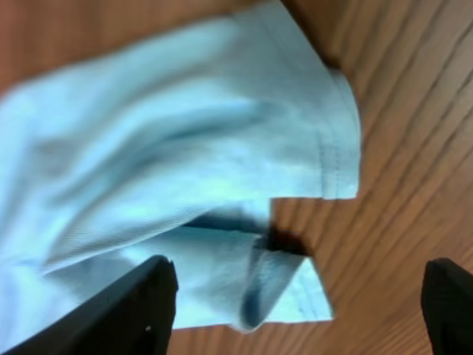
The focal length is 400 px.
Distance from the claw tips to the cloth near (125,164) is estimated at 115 mm.
